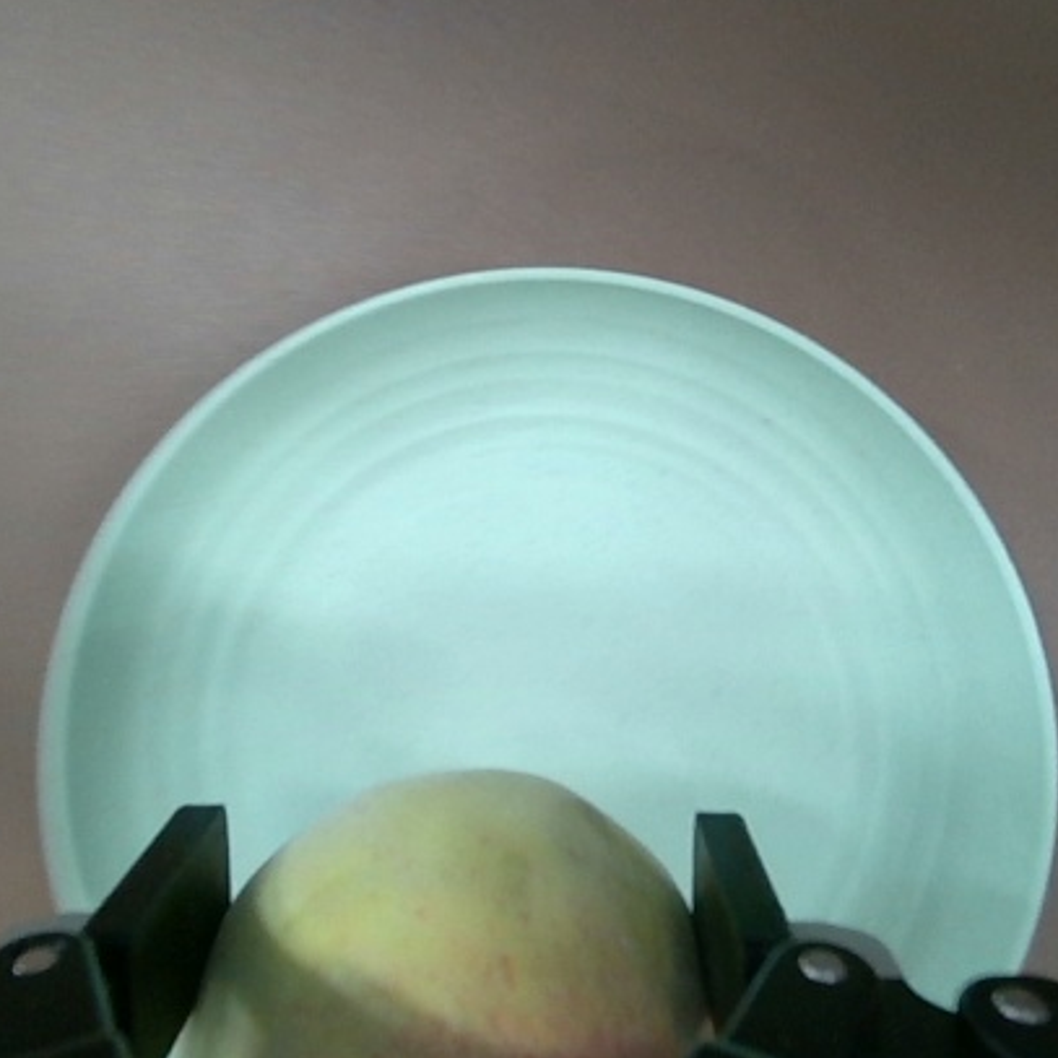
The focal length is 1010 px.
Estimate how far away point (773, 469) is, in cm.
24.1
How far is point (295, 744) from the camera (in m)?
0.250
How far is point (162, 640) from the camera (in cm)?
24.2
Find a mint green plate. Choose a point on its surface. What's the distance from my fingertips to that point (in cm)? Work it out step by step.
Where the fingertips would meet: at (468, 851), depth ≈ 16.4 cm
Mint green plate: at (575, 526), depth ≈ 24.8 cm
Forward = object depth - fingertip depth = 24.8 - 16.4 = 8.4 cm
Right of the fingertips ≈ 2.1 cm
Down from the fingertips ≈ -5.0 cm
Total distance = √(forward² + right² + down²) = √(8.4² + 2.1² + (-5.0)²) = 10.0 cm
